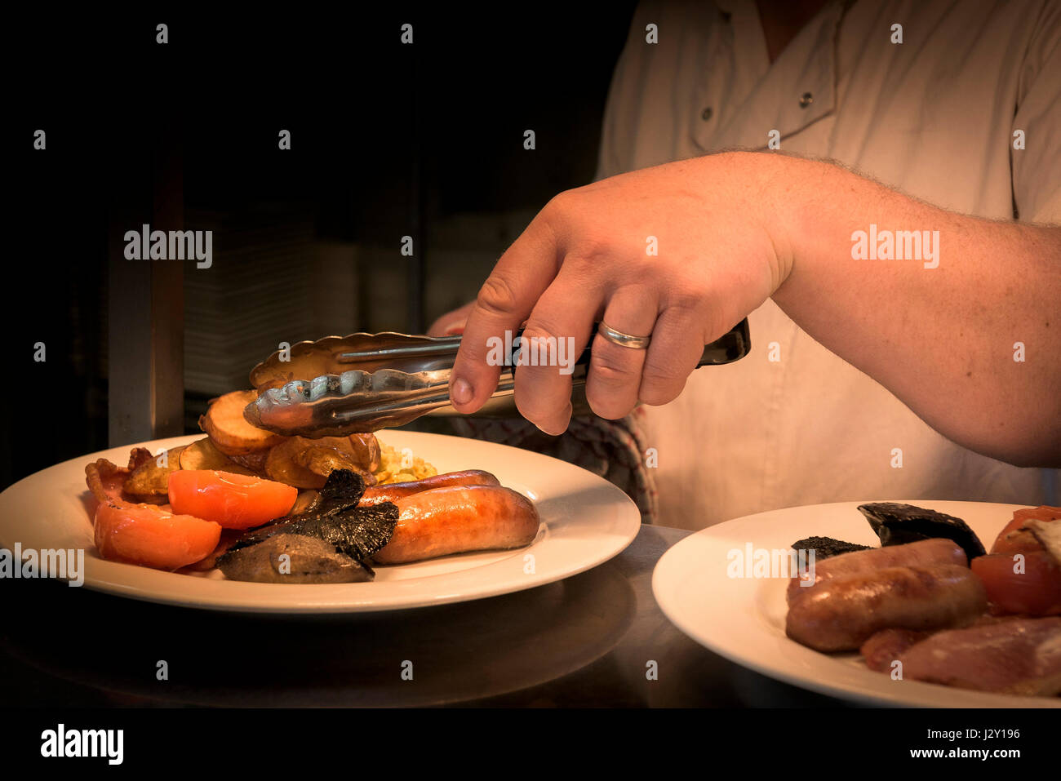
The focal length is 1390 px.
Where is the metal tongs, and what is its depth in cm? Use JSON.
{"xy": [396, 383], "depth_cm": 66.3}
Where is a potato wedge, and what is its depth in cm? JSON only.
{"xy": [236, 426], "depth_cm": 69.8}
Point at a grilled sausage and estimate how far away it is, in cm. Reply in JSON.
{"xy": [885, 605], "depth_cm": 54.9}
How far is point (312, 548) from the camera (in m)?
0.601
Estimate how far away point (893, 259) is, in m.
0.746
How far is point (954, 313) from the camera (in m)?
0.757
